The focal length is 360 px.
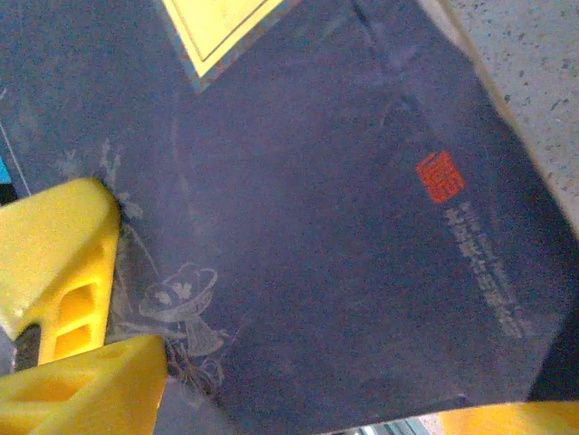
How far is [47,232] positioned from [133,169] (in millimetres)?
26

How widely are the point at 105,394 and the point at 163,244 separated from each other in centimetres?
3.4

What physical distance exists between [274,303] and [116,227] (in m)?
0.049

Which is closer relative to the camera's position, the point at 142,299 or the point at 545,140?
the point at 142,299

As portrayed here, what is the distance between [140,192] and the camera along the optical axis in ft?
0.289

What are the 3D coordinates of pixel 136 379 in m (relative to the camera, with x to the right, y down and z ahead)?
(-0.034, 0.035, 0.077)

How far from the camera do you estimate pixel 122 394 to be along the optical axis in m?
0.071

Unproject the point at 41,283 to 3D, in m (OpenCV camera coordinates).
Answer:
(-0.059, 0.015, 0.083)

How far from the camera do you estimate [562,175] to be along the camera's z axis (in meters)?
0.149

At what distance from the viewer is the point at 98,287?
9.4cm

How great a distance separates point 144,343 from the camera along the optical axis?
0.084 metres

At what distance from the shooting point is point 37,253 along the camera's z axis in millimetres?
85

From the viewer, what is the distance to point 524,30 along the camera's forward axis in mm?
169

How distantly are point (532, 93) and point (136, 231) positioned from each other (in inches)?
7.07

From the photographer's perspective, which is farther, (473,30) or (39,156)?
(473,30)

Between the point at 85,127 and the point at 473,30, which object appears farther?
the point at 473,30

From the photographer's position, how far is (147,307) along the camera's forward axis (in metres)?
0.091
